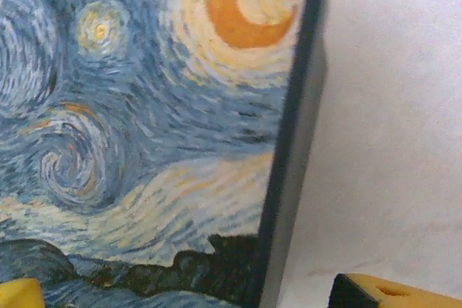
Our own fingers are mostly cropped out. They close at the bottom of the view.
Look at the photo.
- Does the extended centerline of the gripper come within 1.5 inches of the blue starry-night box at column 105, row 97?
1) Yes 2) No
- 2
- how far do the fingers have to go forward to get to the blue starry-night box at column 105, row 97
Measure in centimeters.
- 2.2 centimeters
